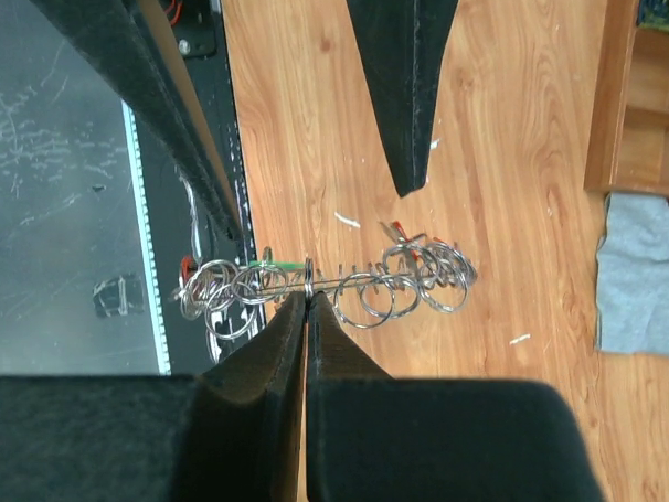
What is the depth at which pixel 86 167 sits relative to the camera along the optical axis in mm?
492

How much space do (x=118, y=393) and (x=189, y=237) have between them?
0.49 meters

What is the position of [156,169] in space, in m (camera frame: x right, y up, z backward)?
(-0.208, 0.095, -0.496)

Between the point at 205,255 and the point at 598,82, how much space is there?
1.672 ft

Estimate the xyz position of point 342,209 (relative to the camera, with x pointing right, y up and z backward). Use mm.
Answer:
(10, 49, -506)

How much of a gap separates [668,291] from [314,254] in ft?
1.35

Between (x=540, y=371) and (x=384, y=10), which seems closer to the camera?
(x=384, y=10)

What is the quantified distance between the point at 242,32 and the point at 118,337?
0.39 metres

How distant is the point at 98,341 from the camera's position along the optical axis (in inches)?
19.44

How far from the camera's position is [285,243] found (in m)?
0.50

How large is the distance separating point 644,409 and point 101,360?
0.65 m

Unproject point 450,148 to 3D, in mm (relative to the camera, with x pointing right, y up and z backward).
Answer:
(138, 122, -511)

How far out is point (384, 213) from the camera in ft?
1.67

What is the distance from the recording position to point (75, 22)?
7.6 centimetres

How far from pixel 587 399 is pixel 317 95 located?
48.7 cm

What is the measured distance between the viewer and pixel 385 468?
30 mm

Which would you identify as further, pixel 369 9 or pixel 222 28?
pixel 222 28

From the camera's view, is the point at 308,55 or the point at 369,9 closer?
the point at 369,9

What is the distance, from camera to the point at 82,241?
1.615 feet

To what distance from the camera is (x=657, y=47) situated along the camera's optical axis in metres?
0.50

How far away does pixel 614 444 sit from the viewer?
1.701 ft
